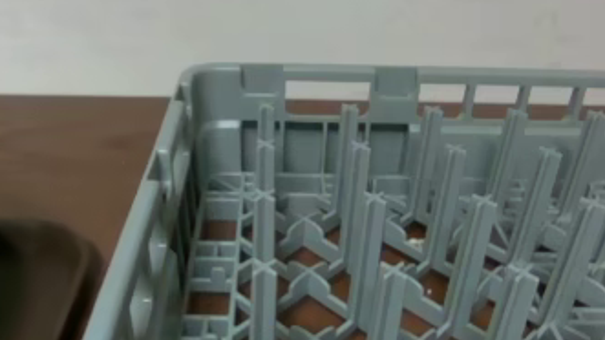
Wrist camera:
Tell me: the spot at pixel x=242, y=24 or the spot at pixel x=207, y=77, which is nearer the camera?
The spot at pixel x=207, y=77.
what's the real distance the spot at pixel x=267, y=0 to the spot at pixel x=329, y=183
8.8 inches.
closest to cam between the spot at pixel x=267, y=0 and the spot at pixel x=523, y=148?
The spot at pixel x=523, y=148.
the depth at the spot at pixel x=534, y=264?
14.7 inches.
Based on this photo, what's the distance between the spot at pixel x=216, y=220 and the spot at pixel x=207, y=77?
3.9 inches.
